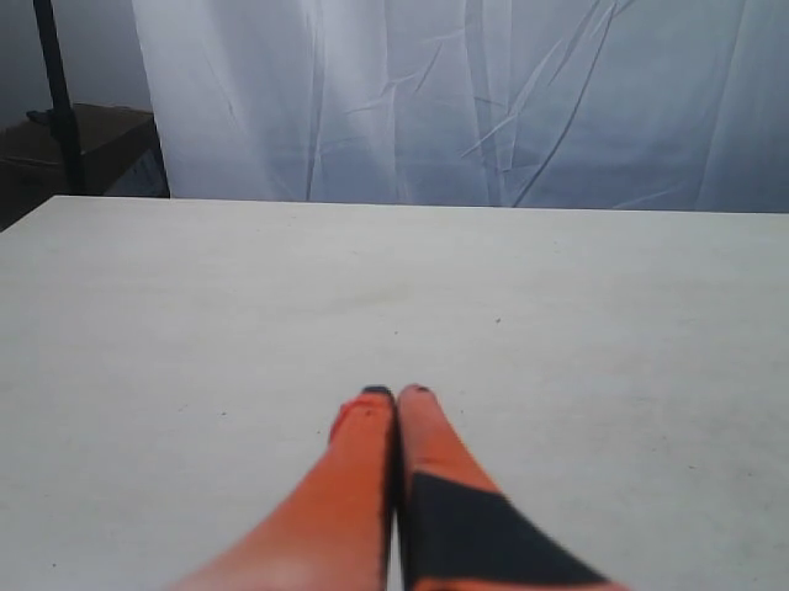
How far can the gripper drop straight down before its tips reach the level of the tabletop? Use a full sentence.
The fingertips are 19.2 cm off the tabletop.
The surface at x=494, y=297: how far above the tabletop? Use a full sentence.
The surface at x=494, y=297 is 0.0 cm above the tabletop.
